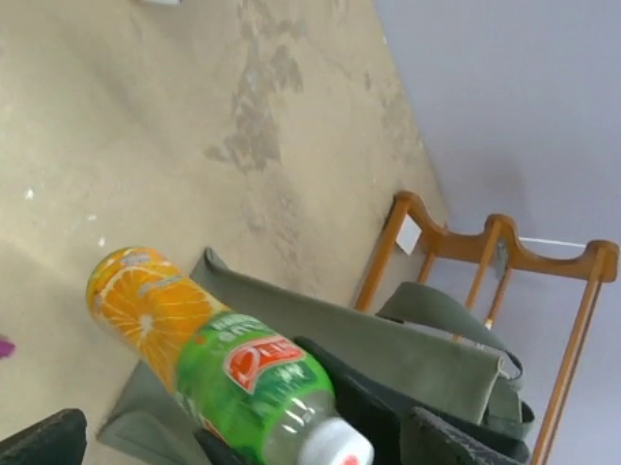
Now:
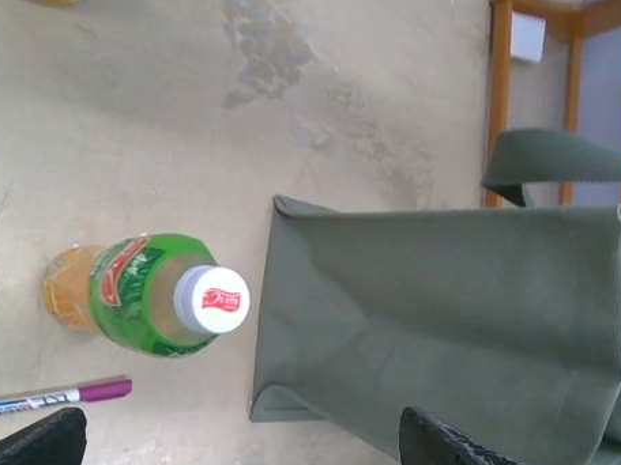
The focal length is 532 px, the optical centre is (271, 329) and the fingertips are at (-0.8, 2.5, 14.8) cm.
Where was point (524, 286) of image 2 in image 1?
[409, 392]
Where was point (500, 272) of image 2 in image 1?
[392, 377]
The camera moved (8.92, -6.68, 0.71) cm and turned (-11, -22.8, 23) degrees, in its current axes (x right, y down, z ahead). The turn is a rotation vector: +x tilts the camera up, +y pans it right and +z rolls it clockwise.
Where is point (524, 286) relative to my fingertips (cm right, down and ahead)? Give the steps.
In image 1: (409, 392)
Lens distortion: small
Corrected for the turn = (409, 392) rotated by (11, 22.8, -23) degrees = (668, 172)
Shift in x = 668 - 524 = 144 px
Pixels from centre = 668 - 271 = 397 px
Depth = (focal length * move right - pixels from centre * move ahead) / shift = (532 * 8.92 - 397 * 0.71) / 144 = (4745.44 - 281.87) / 144 = 4463.57 / 144 = 31.0 cm
Right of the camera: about 14.9 cm
Down from the camera: about -2.6 cm
From the fingertips = (right, down, depth) - fingertips = (14.9, -2.6, 31.0) - (-0.8, 2.5, 14.8) = (15.7, -5.1, 16.2) cm
Is that point where the fingertips would close? no
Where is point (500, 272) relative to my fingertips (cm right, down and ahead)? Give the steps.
In image 1: (392, 377)
Lens distortion: small
Corrected for the turn = (392, 377) rotated by (11, 22.8, -23) degrees = (638, 164)
Shift in x = 638 - 500 = 138 px
Pixels from centre = 638 - 271 = 367 px
Depth = (focal length * move right - pixels from centre * move ahead) / shift = (532 * 8.92 - 367 * 0.71) / 138 = (4745.44 - 260.57) / 138 = 4484.87 / 138 = 32.5 cm
Right of the camera = (x - centre x) * depth / focal length = (500 - 271) * 32.5 / 532 = 14.0 cm
Down from the camera = (y - centre y) * depth / focal length = (272 - 329) * 32.5 / 532 = -3.5 cm
From the fingertips = (right, down, depth) - fingertips = (14.0, -3.5, 32.5) - (-0.8, 2.5, 14.8) = (14.8, -6.0, 17.7) cm
Is that point where the fingertips would close? no
